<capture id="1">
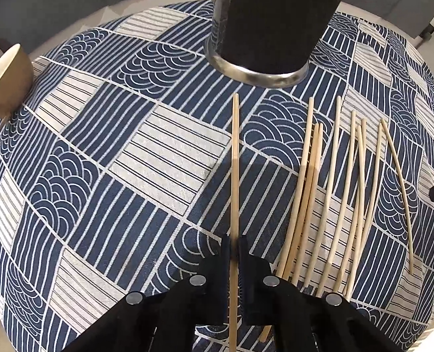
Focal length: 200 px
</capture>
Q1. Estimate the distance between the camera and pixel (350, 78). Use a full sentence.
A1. Pixel (350, 78) is at a depth of 0.198 m.

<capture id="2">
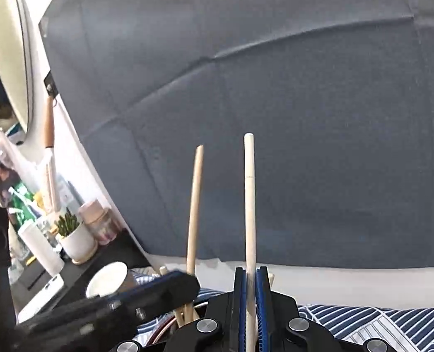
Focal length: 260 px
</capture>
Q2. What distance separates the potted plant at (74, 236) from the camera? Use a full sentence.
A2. The distance from the camera to the potted plant at (74, 236) is 0.497 m.

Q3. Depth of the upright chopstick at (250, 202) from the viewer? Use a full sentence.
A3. The distance from the camera to the upright chopstick at (250, 202) is 0.133 m.

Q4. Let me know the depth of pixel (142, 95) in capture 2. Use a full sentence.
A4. The camera depth at pixel (142, 95) in capture 2 is 0.340 m.

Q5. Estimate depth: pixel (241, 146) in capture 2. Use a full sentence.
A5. Looking through the camera, pixel (241, 146) in capture 2 is about 0.302 m away.

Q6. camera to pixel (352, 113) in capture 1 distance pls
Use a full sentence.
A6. Measured from the camera, pixel (352, 113) in capture 1 is 0.178 m away.

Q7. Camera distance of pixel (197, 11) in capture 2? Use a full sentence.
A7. The range from the camera to pixel (197, 11) in capture 2 is 0.241 m.

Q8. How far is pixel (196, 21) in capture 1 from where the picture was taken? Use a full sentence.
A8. From where the picture was taken, pixel (196, 21) in capture 1 is about 0.209 m away.

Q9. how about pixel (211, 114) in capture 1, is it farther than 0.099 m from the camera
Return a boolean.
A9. True

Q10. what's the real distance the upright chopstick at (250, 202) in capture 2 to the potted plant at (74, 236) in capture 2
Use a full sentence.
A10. The estimated distance from the potted plant at (74, 236) in capture 2 to the upright chopstick at (250, 202) in capture 2 is 0.510 m.

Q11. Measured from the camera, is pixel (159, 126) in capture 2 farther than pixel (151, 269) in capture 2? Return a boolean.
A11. False

